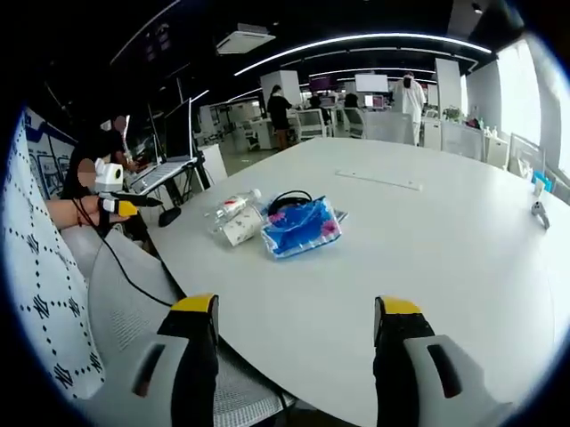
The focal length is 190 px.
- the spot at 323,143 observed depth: 106 cm
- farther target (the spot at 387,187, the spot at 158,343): the spot at 387,187
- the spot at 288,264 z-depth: 33 cm
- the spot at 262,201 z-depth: 55 cm
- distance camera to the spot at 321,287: 28 cm
